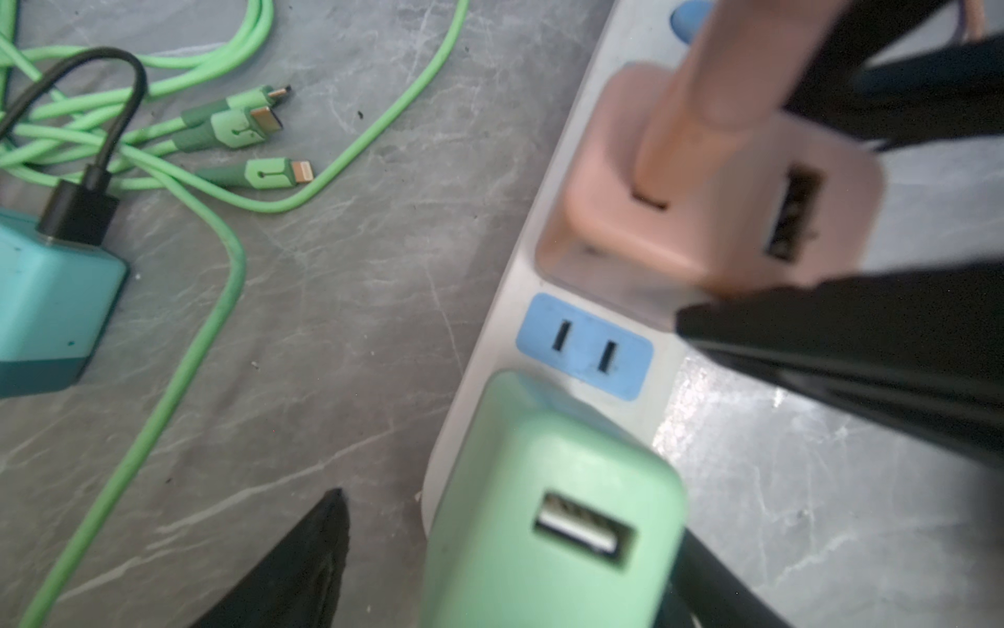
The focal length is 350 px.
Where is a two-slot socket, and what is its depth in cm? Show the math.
Pixel: (566, 336)
Opposite edges: (524, 318), (646, 374)
Apparent span = sqrt((646 - 524)**2 + (374 - 318)**2) = 134 px
True span ~ 3.4 cm
Distance = focal length * true span / apparent span = 350 * 3.4 / 134 = 8.9 cm
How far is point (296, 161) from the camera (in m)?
0.122
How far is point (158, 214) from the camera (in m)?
0.126
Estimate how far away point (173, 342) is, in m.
0.122
